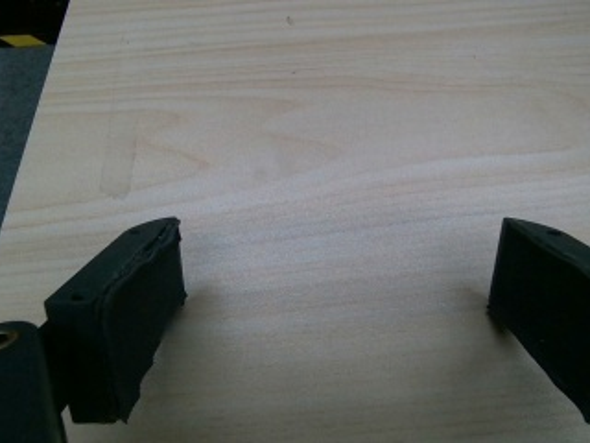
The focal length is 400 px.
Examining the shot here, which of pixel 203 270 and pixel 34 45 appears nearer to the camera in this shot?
pixel 203 270

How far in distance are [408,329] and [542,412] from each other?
3.5 cm

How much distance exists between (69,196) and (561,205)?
0.483 feet

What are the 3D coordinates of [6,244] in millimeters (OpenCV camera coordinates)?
(-86, 7, 119)

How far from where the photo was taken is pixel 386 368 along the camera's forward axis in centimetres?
10.0

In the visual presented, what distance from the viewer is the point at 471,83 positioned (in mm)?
139

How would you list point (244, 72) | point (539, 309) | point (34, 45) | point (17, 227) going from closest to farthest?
point (539, 309)
point (17, 227)
point (244, 72)
point (34, 45)

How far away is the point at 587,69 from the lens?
140 millimetres

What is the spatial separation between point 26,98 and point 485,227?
118.7 centimetres

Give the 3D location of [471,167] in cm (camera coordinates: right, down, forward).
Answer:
(5.5, -1.7, 12.3)

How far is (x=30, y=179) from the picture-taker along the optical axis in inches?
5.14

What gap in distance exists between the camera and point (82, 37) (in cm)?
16.0

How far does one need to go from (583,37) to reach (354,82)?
0.297 feet

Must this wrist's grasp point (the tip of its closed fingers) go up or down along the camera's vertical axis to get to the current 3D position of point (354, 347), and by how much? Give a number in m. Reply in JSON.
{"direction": "down", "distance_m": 0.025}

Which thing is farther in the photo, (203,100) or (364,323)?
(203,100)

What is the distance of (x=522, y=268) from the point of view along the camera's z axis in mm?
80

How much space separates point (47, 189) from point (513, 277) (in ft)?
0.44

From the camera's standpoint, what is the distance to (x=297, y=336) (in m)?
0.10

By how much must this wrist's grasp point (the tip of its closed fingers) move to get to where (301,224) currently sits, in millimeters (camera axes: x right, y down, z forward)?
(-10, -7, 4)

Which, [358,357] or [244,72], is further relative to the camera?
[244,72]

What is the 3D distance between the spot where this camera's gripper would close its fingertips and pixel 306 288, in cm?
1.4

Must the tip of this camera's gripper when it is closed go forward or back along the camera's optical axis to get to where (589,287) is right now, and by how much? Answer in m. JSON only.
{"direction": "back", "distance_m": 0.050}

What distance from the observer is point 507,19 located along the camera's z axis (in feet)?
0.51

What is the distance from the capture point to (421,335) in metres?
0.10

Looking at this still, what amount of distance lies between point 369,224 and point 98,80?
11.1 cm

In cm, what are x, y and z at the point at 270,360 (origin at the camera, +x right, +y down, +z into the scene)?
(-0.6, 3.5, 10.1)

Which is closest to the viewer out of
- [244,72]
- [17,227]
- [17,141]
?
[17,227]
